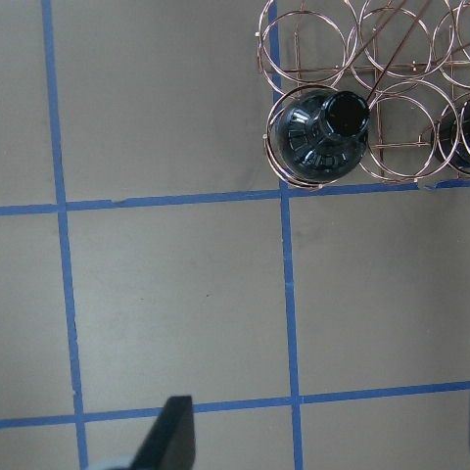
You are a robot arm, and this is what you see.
1. Figure out the distance from the fingertips to the bottle at (x=322, y=127). I need it in inches.
around 6.2in
